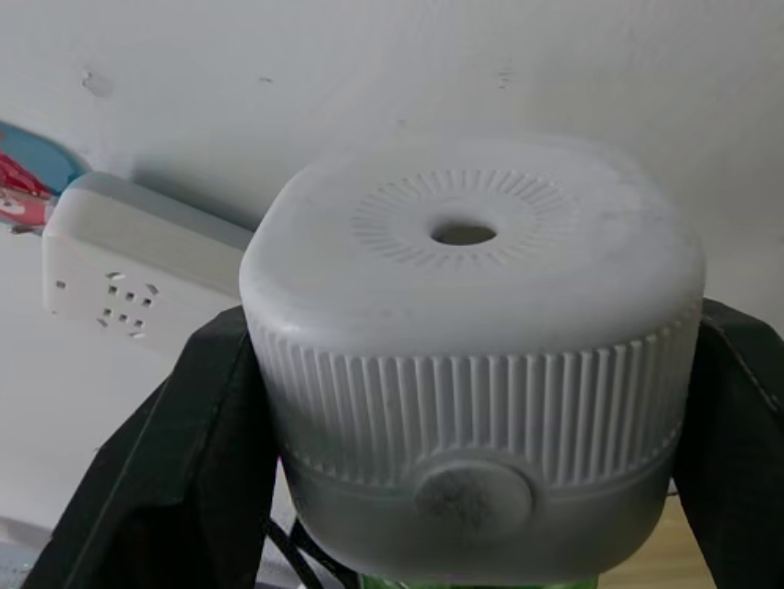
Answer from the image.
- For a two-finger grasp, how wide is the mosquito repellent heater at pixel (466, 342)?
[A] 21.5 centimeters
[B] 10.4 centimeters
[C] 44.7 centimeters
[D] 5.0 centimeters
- D
